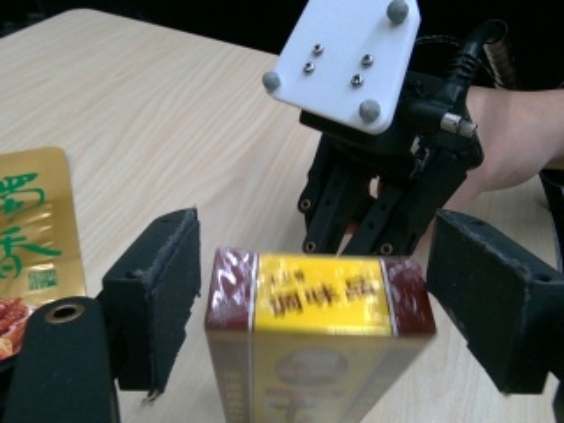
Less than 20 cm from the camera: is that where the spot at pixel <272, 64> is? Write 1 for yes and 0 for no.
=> 0
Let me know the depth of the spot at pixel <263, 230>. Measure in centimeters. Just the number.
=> 27.3
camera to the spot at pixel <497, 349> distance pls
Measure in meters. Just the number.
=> 0.073
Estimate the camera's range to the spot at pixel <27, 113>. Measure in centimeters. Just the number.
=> 34.6
